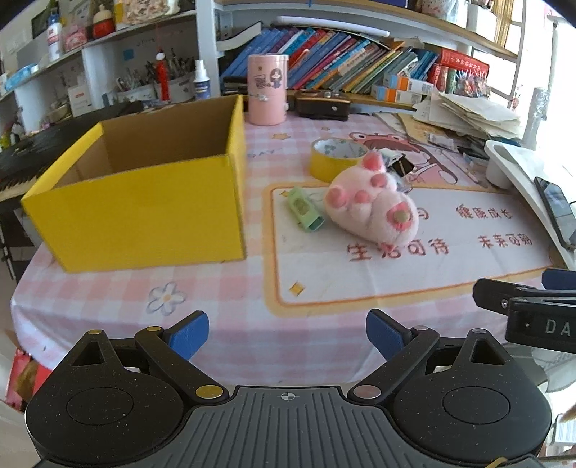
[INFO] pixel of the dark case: x=322, y=104
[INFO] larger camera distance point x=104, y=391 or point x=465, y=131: point x=465, y=131
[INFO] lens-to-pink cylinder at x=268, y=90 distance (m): 0.489
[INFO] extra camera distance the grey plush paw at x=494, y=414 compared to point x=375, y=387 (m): can't see any grey plush paw
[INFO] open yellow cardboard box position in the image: x=144, y=212
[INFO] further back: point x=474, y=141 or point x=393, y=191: point x=474, y=141
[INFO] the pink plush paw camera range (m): 0.258
